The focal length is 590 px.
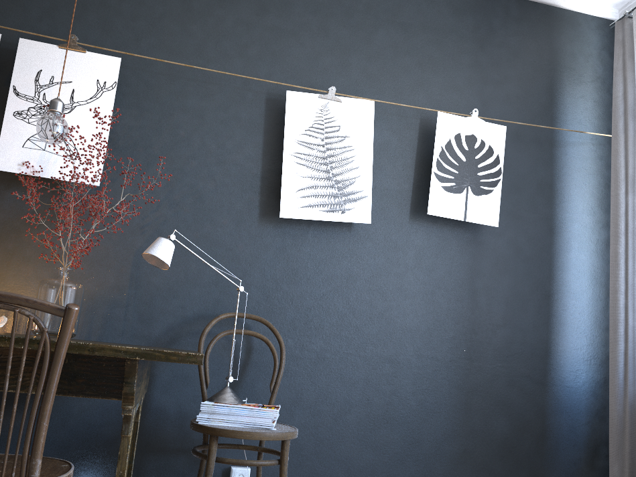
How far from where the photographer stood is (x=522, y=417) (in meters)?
3.10

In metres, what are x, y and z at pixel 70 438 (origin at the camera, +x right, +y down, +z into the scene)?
(-1.10, 0.89, 2.61)

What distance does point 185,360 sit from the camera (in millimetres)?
1576

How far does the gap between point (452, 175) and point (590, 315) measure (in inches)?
44.0

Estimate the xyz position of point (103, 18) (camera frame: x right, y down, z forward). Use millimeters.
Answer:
(-1063, -1090, 2973)

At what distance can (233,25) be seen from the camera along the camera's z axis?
10.2 ft

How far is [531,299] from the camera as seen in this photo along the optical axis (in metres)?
3.23

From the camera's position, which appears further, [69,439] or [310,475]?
[310,475]

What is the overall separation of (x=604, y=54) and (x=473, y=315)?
183 cm

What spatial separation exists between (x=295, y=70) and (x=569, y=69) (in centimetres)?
166

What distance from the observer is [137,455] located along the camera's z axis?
2654 mm

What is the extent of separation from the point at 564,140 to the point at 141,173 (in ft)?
7.75

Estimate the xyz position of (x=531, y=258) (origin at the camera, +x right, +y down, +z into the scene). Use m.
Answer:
(1.18, 0.11, 3.28)

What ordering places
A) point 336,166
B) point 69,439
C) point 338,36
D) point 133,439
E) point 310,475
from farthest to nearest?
1. point 338,36
2. point 336,166
3. point 310,475
4. point 69,439
5. point 133,439

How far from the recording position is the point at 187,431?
2720mm

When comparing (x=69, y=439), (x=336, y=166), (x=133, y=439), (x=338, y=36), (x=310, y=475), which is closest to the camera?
(x=133, y=439)

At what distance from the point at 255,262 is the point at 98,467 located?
116 cm

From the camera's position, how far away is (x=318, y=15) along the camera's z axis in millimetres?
3240

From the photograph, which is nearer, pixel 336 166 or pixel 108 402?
pixel 108 402

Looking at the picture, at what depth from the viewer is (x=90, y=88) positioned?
9.20 ft

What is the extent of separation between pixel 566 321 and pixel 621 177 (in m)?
0.83

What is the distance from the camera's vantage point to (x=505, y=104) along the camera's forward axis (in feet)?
11.2
